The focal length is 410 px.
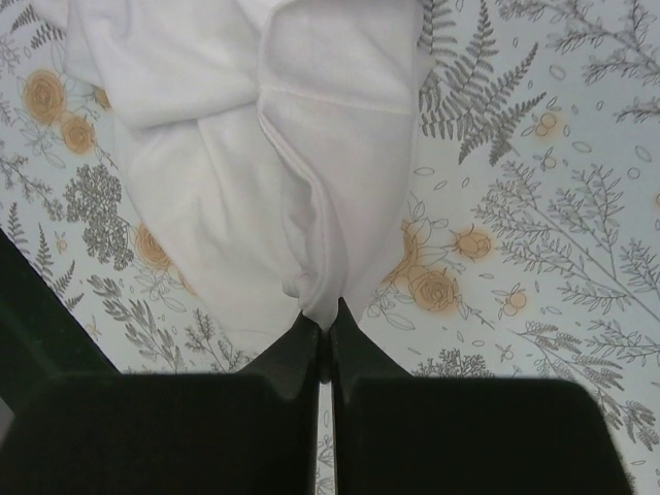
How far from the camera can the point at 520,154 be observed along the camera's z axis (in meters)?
0.242

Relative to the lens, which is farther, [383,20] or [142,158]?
[142,158]

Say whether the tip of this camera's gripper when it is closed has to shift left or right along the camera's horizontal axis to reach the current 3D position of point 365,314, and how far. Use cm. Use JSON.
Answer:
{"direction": "right", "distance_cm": 2.6}

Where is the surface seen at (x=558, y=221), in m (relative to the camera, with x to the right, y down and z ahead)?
(0.137, -0.019, 0.242)

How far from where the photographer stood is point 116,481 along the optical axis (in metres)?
0.029

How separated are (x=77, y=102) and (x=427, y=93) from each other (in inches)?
10.25

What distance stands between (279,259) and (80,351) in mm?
213

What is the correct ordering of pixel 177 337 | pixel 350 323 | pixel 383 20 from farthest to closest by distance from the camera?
pixel 177 337, pixel 383 20, pixel 350 323

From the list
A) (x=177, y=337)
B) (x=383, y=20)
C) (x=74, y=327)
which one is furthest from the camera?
(x=74, y=327)

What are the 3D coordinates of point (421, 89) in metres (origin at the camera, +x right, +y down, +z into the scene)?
(0.056, -0.101, 0.249)

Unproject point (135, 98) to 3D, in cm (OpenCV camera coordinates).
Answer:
(-12.4, -9.8, 25.7)

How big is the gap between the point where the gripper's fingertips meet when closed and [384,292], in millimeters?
130

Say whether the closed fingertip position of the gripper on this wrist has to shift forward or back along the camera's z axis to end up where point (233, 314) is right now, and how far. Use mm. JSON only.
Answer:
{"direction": "forward", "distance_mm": 128}

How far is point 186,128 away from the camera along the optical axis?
27.5 cm

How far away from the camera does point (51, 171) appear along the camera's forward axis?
32.2 centimetres

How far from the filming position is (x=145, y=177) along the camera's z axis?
0.284 metres

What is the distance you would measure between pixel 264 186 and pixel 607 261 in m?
0.215

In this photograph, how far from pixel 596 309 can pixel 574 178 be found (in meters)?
0.081

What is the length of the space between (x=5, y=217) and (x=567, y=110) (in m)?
0.430

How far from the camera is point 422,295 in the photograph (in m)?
0.268

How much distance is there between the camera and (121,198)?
1.018 feet

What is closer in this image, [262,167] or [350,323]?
[350,323]

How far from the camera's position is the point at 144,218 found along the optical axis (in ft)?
0.952

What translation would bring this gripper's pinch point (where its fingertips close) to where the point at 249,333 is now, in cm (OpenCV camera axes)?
(-5.5, 3.7, 12.9)

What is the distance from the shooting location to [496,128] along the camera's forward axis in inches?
9.55

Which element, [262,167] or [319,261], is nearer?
[319,261]

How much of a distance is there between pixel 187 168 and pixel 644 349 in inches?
12.28
